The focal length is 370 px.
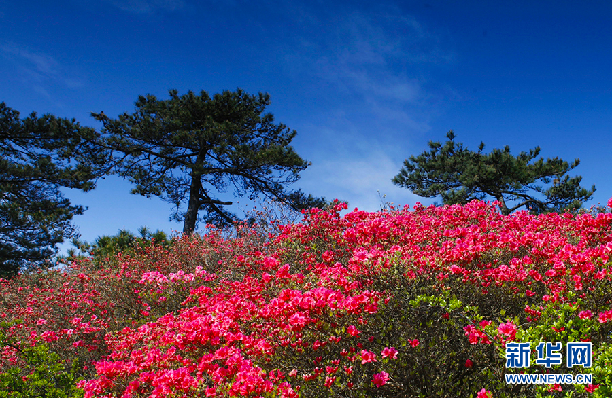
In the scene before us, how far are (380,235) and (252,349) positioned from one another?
1.91 metres

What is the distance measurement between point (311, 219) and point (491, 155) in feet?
47.8

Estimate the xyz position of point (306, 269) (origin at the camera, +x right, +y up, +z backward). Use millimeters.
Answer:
(5, -953, -4895)

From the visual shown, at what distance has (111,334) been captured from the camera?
174 inches

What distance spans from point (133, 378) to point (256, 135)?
1358 cm

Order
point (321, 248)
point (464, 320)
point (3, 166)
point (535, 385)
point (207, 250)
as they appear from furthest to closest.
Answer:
1. point (3, 166)
2. point (207, 250)
3. point (321, 248)
4. point (464, 320)
5. point (535, 385)

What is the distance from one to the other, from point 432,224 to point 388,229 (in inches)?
62.1

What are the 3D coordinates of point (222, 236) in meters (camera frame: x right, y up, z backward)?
(-2.24, -0.99, -9.74)

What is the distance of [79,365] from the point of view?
4.49m

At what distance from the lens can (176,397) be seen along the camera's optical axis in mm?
2545

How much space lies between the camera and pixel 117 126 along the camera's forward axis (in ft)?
49.9

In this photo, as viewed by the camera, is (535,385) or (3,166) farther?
(3,166)

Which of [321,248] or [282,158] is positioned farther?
[282,158]

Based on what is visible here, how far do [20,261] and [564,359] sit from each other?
17741 millimetres

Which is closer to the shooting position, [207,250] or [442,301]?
[442,301]

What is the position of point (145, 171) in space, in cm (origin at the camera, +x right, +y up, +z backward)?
(-661, 114, -1506)

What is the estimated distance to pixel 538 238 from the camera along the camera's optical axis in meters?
3.54

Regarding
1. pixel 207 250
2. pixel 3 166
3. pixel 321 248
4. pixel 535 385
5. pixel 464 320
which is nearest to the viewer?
pixel 535 385

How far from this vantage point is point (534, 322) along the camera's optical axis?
2689mm

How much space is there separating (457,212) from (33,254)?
15957mm

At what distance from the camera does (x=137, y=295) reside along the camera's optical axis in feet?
20.4

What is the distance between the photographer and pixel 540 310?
2689 millimetres

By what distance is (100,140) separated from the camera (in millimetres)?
14953
